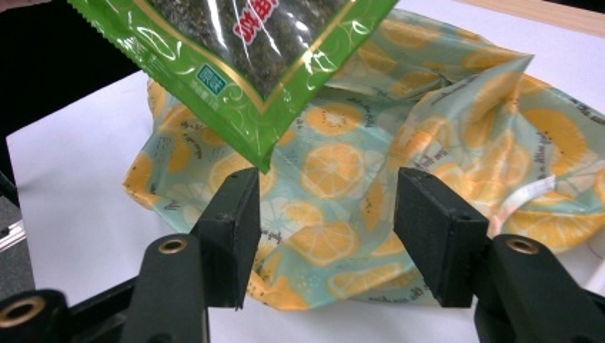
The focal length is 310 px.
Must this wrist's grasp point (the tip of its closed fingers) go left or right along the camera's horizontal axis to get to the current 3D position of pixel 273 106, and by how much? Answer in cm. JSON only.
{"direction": "left", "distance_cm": 2.0}

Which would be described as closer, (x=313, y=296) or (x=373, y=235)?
(x=313, y=296)

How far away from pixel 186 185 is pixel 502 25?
0.362 metres

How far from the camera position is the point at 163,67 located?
13.1 cm

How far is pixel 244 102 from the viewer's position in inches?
5.06

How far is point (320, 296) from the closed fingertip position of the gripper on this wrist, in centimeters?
5.6

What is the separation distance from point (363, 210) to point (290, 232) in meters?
0.051

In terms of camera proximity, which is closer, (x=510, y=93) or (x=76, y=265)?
(x=510, y=93)

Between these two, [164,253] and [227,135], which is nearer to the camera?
[164,253]

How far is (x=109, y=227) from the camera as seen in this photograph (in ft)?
0.757

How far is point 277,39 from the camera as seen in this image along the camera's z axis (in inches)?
4.82

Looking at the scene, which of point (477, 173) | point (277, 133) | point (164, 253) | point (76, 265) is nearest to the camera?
point (164, 253)

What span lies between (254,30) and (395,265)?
116 mm

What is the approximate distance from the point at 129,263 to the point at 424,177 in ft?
0.667

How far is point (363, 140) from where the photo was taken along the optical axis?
9.67 inches

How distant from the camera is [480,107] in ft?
0.541

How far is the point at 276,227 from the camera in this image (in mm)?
211

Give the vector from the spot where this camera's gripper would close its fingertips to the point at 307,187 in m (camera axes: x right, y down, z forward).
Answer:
(-0.004, 0.003, 0.116)

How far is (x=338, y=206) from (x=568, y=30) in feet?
1.011

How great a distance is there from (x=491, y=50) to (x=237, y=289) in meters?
0.190

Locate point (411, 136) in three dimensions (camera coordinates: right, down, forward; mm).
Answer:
(61, -20, 170)

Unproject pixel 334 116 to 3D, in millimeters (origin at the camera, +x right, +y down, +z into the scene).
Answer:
(28, -47, 262)

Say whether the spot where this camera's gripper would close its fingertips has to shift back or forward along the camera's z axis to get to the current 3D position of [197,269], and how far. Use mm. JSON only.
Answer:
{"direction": "back", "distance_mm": 50}

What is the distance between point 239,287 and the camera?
0.254 ft

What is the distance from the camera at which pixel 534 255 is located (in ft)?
0.205

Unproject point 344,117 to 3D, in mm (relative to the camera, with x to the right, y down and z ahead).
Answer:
(37, -46, 262)

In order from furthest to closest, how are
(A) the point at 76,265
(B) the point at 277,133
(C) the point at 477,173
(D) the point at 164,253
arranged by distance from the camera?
(A) the point at 76,265 → (C) the point at 477,173 → (B) the point at 277,133 → (D) the point at 164,253
